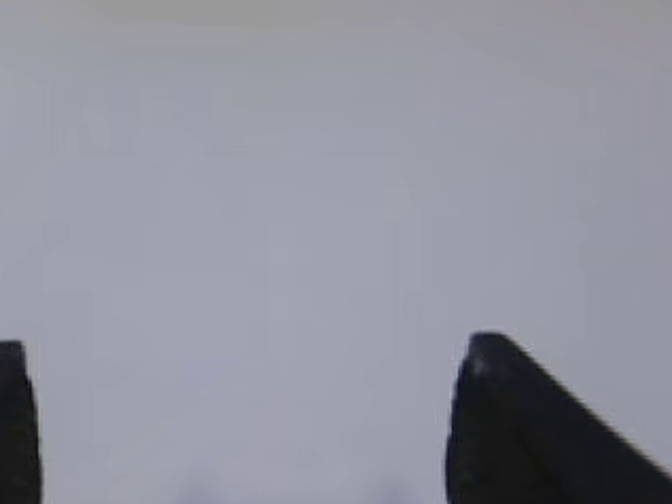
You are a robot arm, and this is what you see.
what depth is the point at (511,314) at
(in centimetres) Return JSON. -> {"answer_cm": 38.0}
what depth is the point at (66,236) at
(in centimetres) Return JSON. -> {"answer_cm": 38.2}
what depth is the point at (554,265) at
(in centimetres) Return JSON. -> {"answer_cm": 39.2}
what depth is the point at (323,492) at
(in centimetres) Return JSON. -> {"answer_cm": 34.1}
what depth is the point at (162,246) at
(in centimetres) Return JSON. -> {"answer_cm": 38.3}
what depth is the point at (299,54) at
(in centimetres) Return JSON. -> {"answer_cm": 43.8}
Need depth of the point at (594,219) from the camera. (in centimetres) Return JSON. -> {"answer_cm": 40.4}
So how far is the point at (554,265) from the point at (511,314)? (in centimetres) Return JSON. -> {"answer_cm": 2.7}
